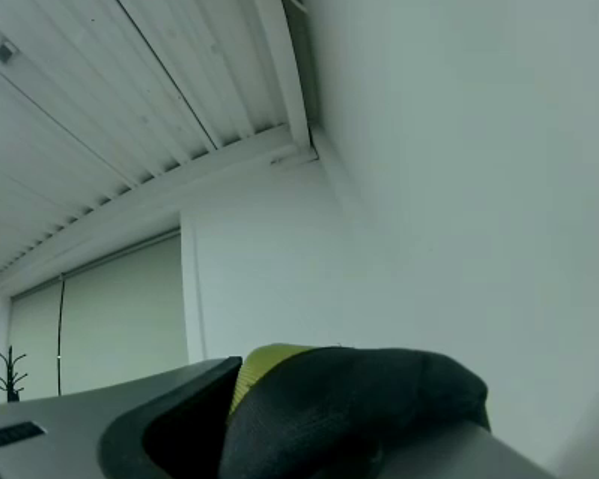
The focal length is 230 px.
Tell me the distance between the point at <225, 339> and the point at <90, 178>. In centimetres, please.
Around 135.2cm

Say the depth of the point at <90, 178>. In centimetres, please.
Around 107.4cm

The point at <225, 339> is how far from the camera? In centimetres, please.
Around 93.9cm

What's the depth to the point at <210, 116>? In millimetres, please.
Around 1064mm

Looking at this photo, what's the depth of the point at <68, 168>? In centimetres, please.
Around 93.2cm

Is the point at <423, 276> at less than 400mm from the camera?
No

